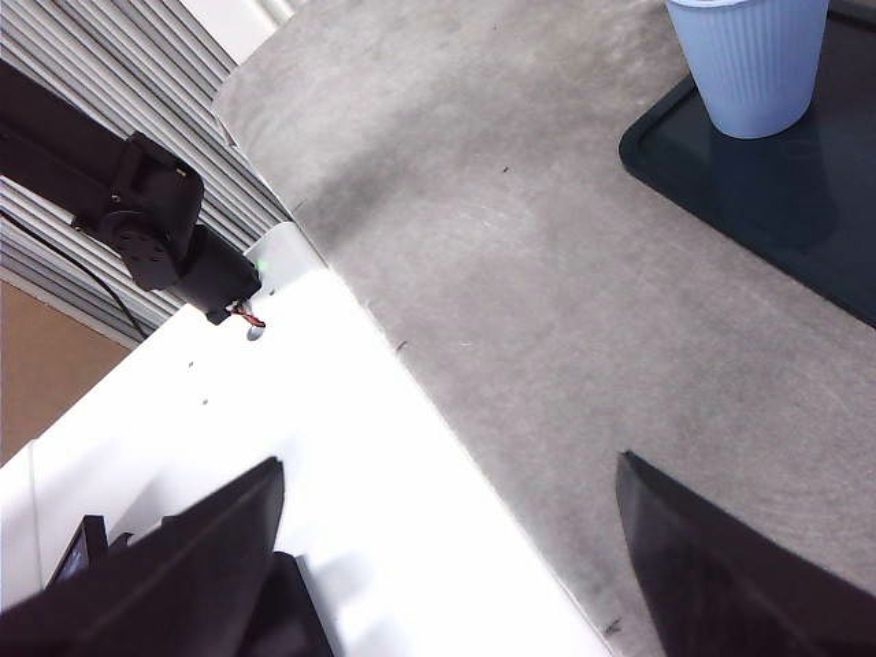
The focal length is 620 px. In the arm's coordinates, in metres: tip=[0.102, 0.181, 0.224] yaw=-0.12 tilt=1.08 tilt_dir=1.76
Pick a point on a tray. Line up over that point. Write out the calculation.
Tray: pixel (791, 195)
Where the gripper would land: (682, 639)
Error right in the image ≈ 0.106 m
Error up in the image ≈ 0.212 m
Image right, in the arm's axes = (cos(yaw), sin(yaw)) = (cos(-0.12), sin(-0.12)) = (0.993, -0.120)
Image up, in the arm's axes = (-sin(yaw), cos(yaw)) = (0.120, 0.993)
Move = error right × image right + error up × image up = 0.106 × (0.993, -0.120) + 0.212 × (0.120, 0.993) = (0.131, 0.198) m
Target = tip + move = (0.102, 0.181) + (0.131, 0.198) = (0.233, 0.379) m
Distance to move = √(0.131² + 0.198²) = 0.237 m
Lined up before the move (within 0.02 m)? 0.237 ≥ 0.02, so no
